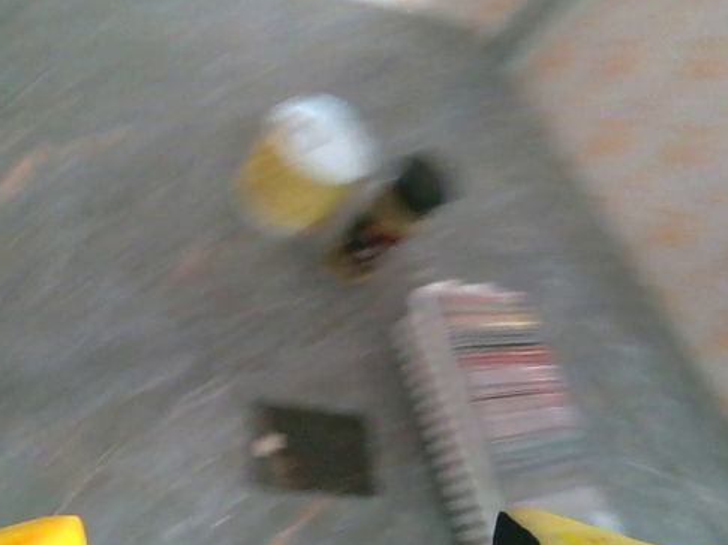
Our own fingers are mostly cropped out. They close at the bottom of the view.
Does the brown bottle lie on the left-hand or right-hand side of the gripper?
Options: left | right
=> right
How much does the wrist need to advance for the fingertips to be even with the brown bottle?
Options: 287 mm | 132 mm | 625 mm | 1359 mm
=> 287 mm
